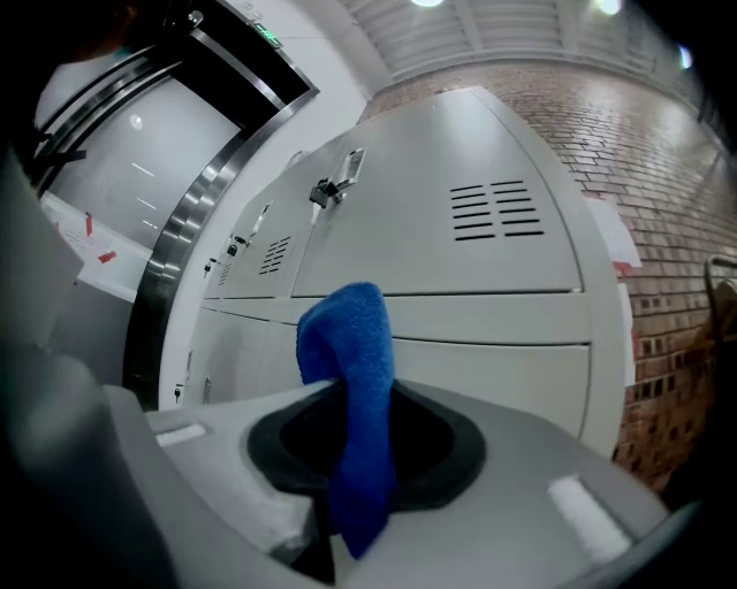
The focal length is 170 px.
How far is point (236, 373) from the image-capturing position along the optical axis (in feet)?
0.707

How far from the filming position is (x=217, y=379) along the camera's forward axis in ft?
0.817

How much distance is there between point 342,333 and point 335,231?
143 millimetres

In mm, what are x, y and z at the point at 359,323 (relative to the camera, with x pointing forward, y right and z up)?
(103, -6, -19)

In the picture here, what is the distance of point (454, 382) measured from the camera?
94 mm

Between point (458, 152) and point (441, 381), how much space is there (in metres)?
0.231

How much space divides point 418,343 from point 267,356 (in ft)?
0.591

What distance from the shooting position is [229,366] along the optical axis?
0.233 meters

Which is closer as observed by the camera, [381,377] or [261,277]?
[381,377]

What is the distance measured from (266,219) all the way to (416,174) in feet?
1.204

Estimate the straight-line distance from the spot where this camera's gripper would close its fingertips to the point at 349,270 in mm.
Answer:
97

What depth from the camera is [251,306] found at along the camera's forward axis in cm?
25.0

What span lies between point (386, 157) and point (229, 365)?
0.414m

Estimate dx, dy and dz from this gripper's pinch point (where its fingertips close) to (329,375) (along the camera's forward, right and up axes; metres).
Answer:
(0.000, -0.019, -0.002)

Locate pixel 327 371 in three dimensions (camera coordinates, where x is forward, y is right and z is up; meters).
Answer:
(0.107, -0.028, -0.052)

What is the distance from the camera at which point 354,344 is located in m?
0.099

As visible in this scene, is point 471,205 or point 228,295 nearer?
point 471,205

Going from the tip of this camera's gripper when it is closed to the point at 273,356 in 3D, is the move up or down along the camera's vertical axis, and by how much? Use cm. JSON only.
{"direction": "down", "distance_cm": 2.2}

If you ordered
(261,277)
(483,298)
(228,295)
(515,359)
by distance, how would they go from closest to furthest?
(515,359) → (483,298) → (261,277) → (228,295)

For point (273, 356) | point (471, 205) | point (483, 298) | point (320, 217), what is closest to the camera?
point (483, 298)

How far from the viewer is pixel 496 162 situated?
126 millimetres

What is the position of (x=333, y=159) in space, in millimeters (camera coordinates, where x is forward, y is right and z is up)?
(309, -77, 280)

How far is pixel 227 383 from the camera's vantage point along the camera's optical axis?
22.3cm

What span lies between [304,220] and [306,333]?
0.213m

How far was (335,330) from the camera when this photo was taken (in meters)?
0.104

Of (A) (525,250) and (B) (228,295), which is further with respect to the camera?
(B) (228,295)

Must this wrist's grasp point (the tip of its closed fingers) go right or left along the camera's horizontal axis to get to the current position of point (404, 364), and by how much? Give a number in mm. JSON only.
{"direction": "right", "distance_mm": 31}
